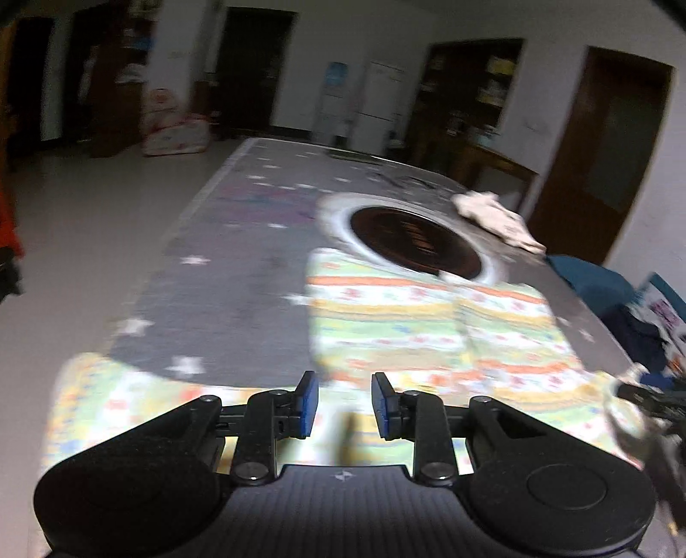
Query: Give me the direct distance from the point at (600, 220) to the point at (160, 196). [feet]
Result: About 10.3 ft
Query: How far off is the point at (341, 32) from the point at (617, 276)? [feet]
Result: About 14.8 ft
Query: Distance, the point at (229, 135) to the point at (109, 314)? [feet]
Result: About 11.7 ft
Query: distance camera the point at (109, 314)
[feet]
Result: About 3.3 ft
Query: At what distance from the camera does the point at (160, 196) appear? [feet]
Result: About 6.1 ft
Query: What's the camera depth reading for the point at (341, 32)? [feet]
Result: About 10.9 ft
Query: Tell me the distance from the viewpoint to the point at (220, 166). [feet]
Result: About 8.4 ft
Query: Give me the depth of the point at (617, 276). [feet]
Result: About 4.0 ft
